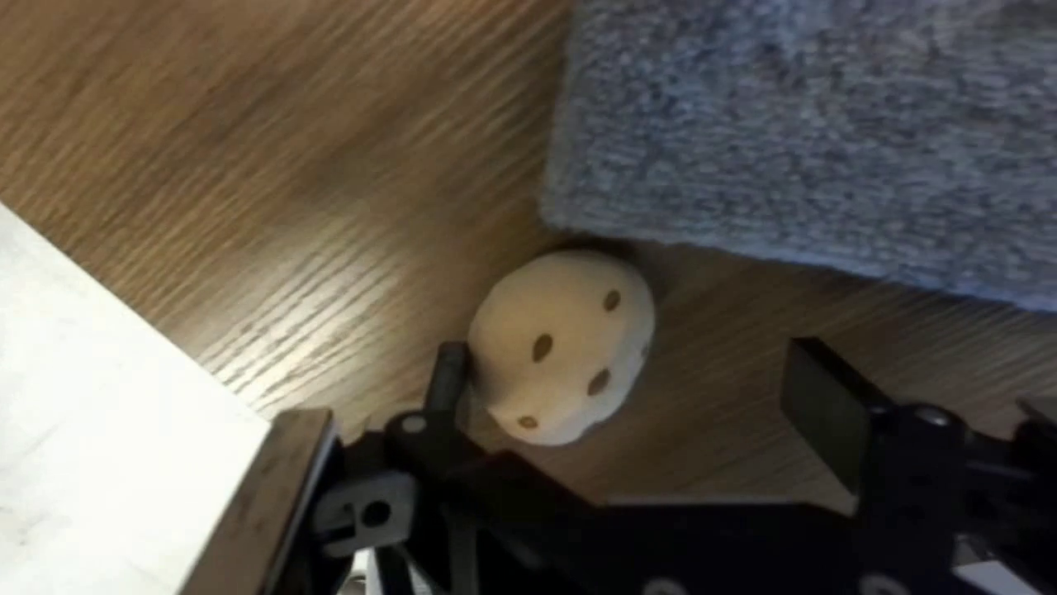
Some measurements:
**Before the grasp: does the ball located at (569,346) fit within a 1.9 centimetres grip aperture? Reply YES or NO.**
NO

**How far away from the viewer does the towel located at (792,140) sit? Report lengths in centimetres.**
12.4

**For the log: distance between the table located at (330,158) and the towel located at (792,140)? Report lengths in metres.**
0.109

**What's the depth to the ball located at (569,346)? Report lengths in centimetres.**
14.3

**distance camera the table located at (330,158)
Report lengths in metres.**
0.155

